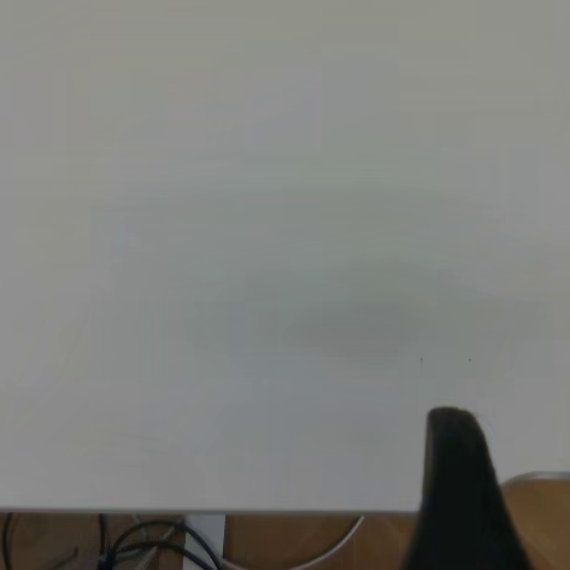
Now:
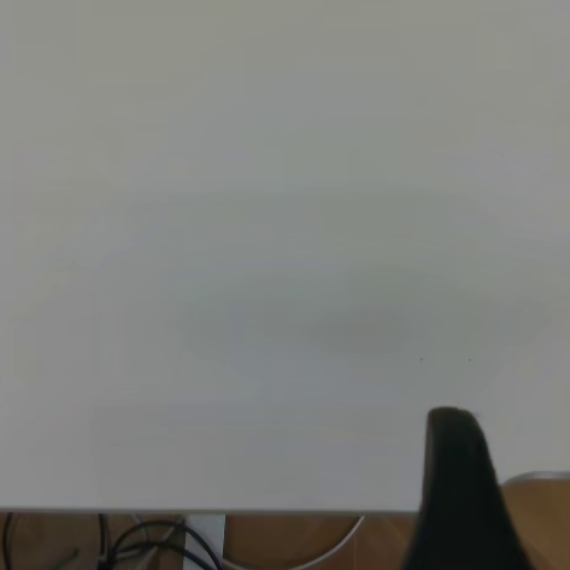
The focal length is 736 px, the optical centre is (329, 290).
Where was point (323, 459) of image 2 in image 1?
[324, 459]
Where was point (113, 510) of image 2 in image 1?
[115, 510]
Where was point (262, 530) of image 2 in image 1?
[261, 531]
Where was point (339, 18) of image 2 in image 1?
[340, 19]
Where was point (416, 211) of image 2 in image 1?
[417, 212]
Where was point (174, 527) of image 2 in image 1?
[173, 527]
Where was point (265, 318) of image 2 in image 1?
[266, 318]
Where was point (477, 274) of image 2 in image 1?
[478, 274]
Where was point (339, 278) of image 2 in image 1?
[340, 279]
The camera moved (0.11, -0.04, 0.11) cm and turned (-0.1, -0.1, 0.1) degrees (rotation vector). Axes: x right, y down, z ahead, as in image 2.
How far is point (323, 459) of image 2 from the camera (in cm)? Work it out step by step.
Same point in image 1: (324, 459)
Lens distortion: small
With the camera's turn undone = (324, 459) rotated by (0.1, 0.1, -0.1) degrees = (326, 458)
Parallax in x = 326 − 323 = 3 px, too small to triangulate
Depth by eye ≈ 46.4 cm
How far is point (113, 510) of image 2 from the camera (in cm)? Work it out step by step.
Same point in image 1: (115, 510)
Lens distortion: small
With the camera's turn undone = (115, 510) rotated by (0.1, 0.1, -0.1) degrees = (117, 509)
Parallax in x = 117 − 113 = 4 px, too small to triangulate
Depth by eye ≈ 45.7 cm
